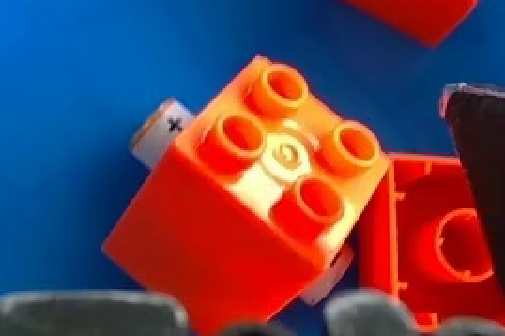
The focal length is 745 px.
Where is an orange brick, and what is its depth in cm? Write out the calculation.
Position in the image: (244, 192)
Edge pixels: (169, 139), (329, 267)
Size in the image = √((329 - 169)² + (267 - 139)²) = 205 px
True size ≈ 3.2 cm
Depth = focal length × true size / size in the image = 745 × 3.2 / 205 = 11.6 cm
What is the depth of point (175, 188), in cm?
12.4
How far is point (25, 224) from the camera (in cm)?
14.8
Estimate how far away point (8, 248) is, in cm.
14.6
